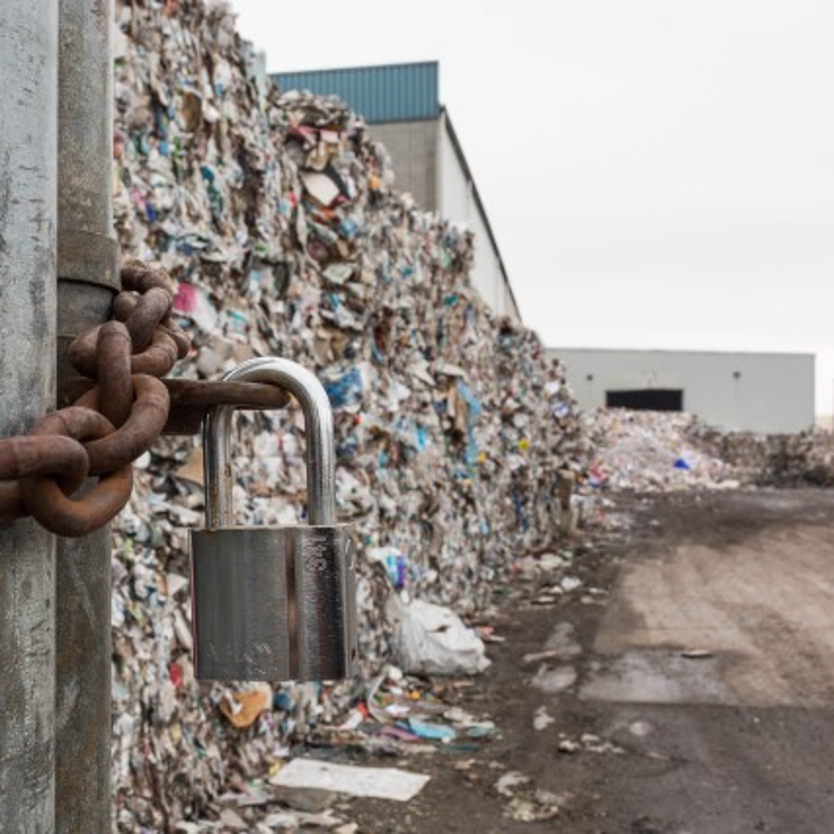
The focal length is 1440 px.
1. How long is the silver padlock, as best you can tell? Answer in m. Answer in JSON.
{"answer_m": 0.103}
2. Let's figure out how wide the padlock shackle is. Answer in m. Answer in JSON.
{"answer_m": 0.043}
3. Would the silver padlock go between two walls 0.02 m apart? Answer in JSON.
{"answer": false}
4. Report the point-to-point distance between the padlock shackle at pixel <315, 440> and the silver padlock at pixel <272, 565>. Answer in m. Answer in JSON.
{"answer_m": 0.043}
